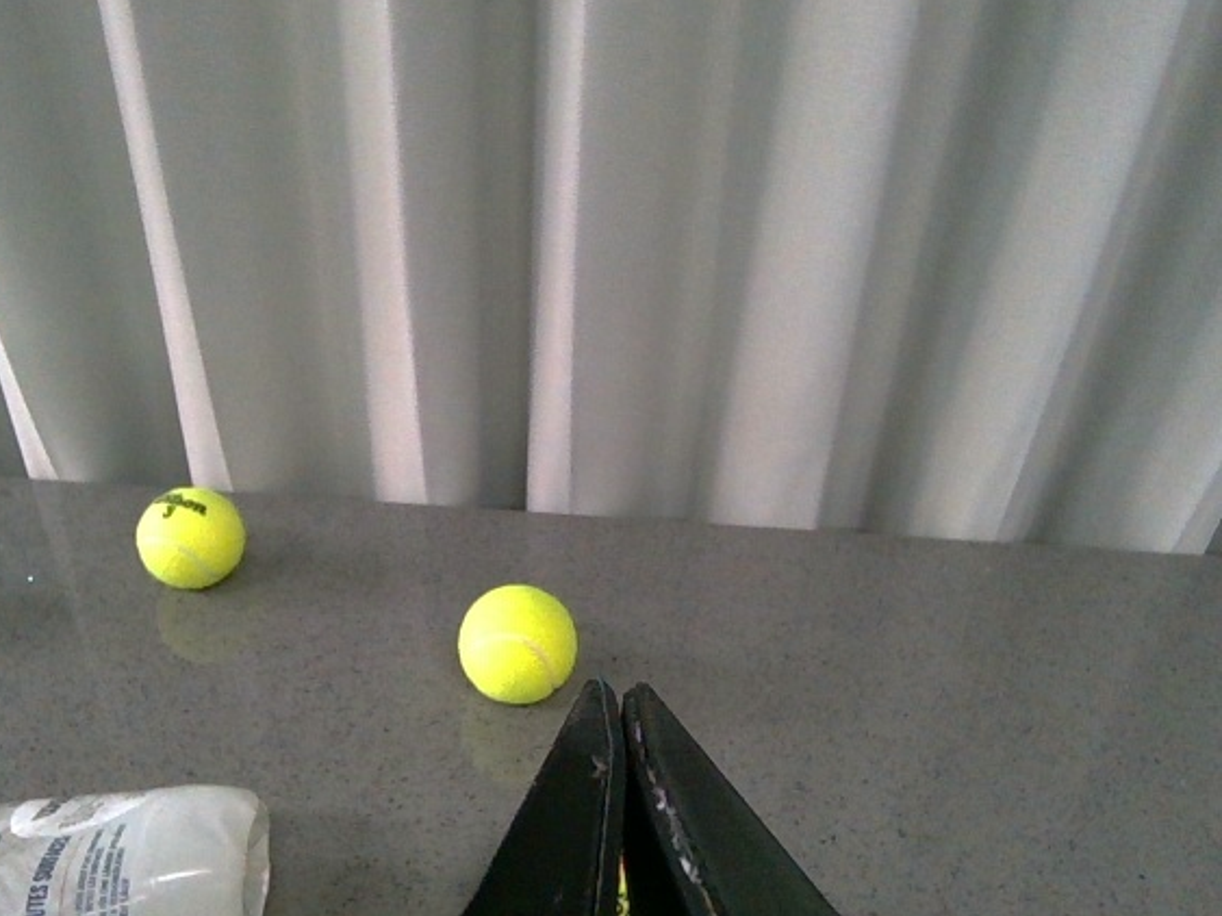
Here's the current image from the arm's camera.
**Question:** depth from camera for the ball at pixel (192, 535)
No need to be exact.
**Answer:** It's 0.56 metres away.

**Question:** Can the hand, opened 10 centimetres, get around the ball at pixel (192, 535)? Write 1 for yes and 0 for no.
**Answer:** 1

